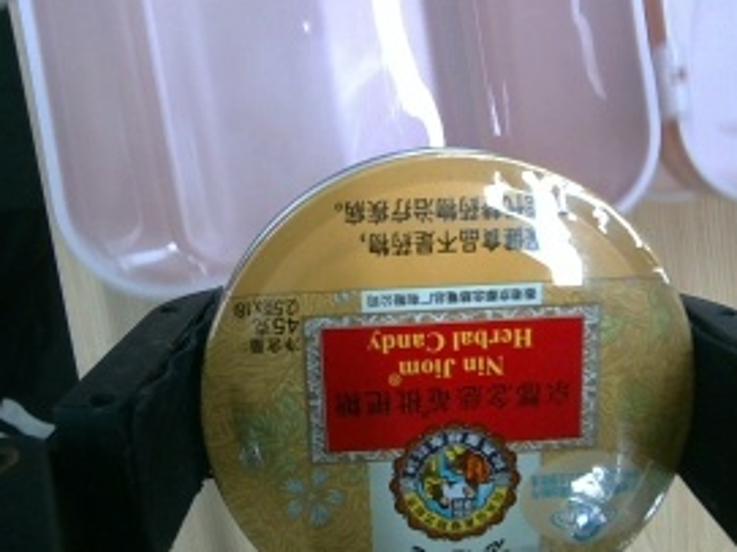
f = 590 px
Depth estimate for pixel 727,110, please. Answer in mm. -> about 210 mm
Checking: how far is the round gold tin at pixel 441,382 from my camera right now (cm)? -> about 7.1 cm
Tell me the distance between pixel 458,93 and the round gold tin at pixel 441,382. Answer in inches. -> about 9.0 in
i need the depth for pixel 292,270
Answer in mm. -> about 70 mm
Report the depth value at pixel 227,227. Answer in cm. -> about 26.4 cm
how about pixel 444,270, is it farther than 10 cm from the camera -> no
